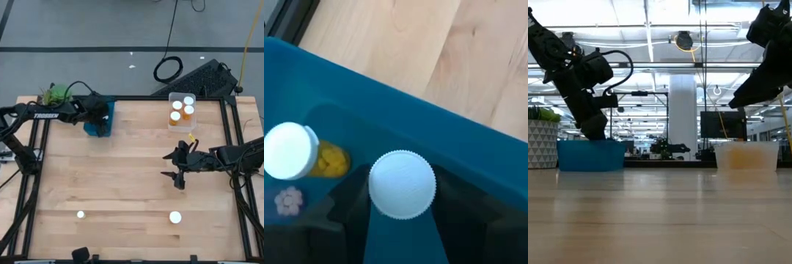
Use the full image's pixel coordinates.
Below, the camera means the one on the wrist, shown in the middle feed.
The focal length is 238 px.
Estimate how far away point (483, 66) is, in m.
0.157
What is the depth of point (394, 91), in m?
0.096
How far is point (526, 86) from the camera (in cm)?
14.8
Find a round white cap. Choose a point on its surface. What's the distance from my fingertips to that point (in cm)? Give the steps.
Where the fingertips would meet: pixel (400, 175), depth: about 11.0 cm
Round white cap: pixel (400, 184), depth: about 9.3 cm
Forward = object depth - fingertip depth = 9.3 - 11.0 = -1.7 cm
Right of the fingertips: about -0.2 cm
Down from the fingertips: about 0.1 cm
Distance = sqrt(forward^2 + right^2 + down^2) = sqrt((-1.7)^2 + (-0.2)^2 + 0.1^2) = 1.7 cm
